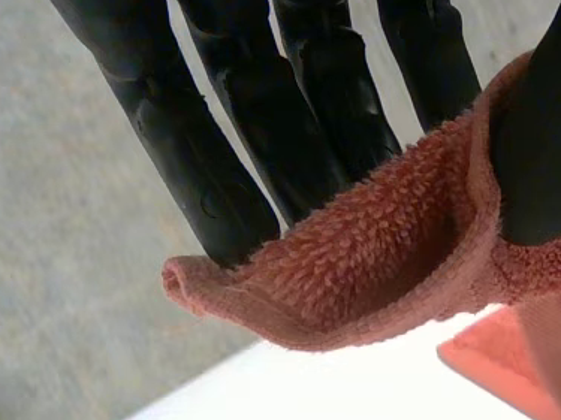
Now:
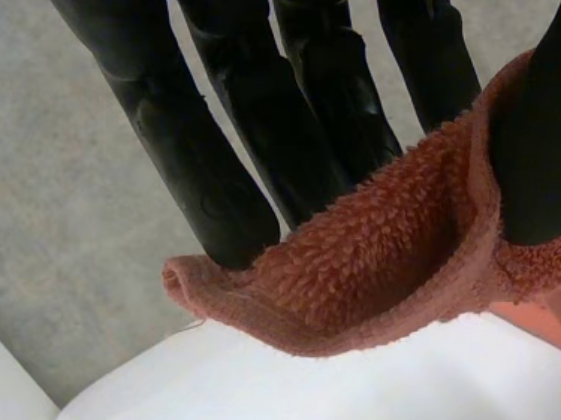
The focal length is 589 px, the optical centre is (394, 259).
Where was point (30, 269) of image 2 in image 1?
[11, 332]
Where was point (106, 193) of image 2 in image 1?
[94, 254]
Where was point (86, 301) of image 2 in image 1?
[68, 365]
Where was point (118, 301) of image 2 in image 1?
[102, 365]
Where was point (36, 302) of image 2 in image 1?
[16, 366]
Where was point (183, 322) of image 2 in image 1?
[168, 387]
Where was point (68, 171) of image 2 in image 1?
[55, 231]
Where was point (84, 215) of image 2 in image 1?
[70, 277]
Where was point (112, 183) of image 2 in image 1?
[101, 243]
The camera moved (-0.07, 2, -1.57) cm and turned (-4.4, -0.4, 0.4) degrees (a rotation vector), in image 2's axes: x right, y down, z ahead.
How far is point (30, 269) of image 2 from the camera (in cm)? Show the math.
In image 1: (11, 332)
Lens distortion: small
Corrected for the turn = (11, 332) rotated by (4.4, 0.4, -0.4) degrees = (20, 289)
Shift in y = 289 - 269 = 20 px
Pixels from centre = 289 - 259 = 30 px
Depth = (focal length × move down - pixels from centre × move ahead) / shift = (589 × 2 - 30 × (-1.57)) / 20 = (1178 - (-47.1)) / 20 = 1225.1 / 20 = 61.3 cm
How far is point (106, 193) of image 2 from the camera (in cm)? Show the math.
In image 1: (94, 254)
Lens distortion: small
Corrected for the turn = (94, 254) rotated by (4.4, 0.4, -0.4) degrees = (98, 211)
Shift in y = 211 - 193 = 18 px
Pixels from centre = 211 - 259 = -48 px
Depth = (focal length × move down - pixels from centre × move ahead) / shift = (589 × 2 - (-48) × (-1.57)) / 18 = (1178 - 75.36) / 18 = 1102.64 / 18 = 61.3 cm
